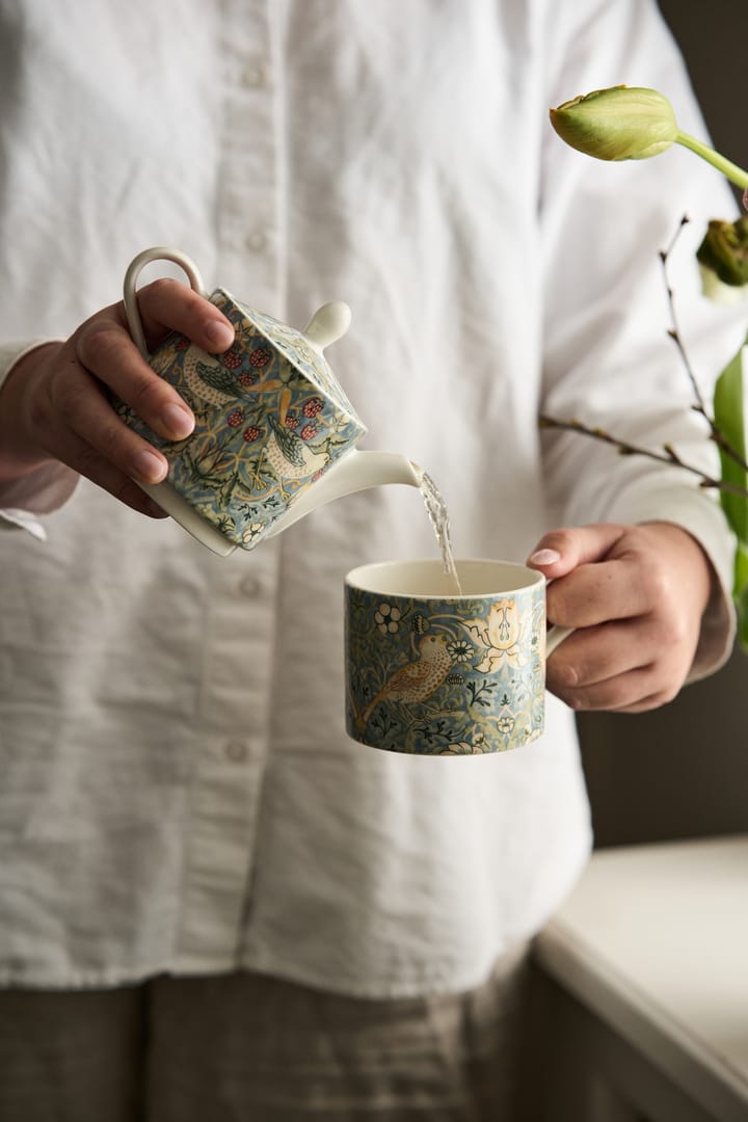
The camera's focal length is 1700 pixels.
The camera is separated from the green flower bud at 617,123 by 66.5 cm.
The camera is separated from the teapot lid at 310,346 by 75.5 cm.
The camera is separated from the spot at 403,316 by 103.2 cm.
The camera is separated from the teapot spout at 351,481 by 77.2 cm.
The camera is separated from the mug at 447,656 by 75.2 cm.
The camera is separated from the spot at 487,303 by 104.6 cm.
